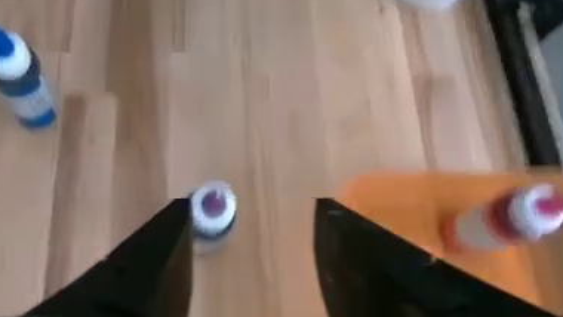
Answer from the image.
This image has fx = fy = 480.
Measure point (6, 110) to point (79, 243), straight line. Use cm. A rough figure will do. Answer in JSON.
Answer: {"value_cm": 13}
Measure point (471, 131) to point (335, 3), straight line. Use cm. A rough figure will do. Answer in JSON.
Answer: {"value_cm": 17}
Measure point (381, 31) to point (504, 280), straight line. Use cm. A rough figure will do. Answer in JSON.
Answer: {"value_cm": 24}
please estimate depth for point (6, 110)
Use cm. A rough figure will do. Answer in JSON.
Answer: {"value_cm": 36}
